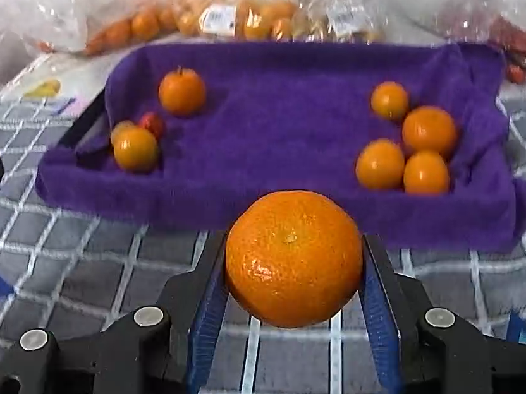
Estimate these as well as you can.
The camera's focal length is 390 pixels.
gripper aperture needed for the orange @ <292, 251> in meters? Round it. Reply in plain English.
Best guess: 0.04 m.
In this image, which is closer: the purple towel @ <285, 120> or the orange @ <292, 251>? Reply in plain English.
The orange is closest.
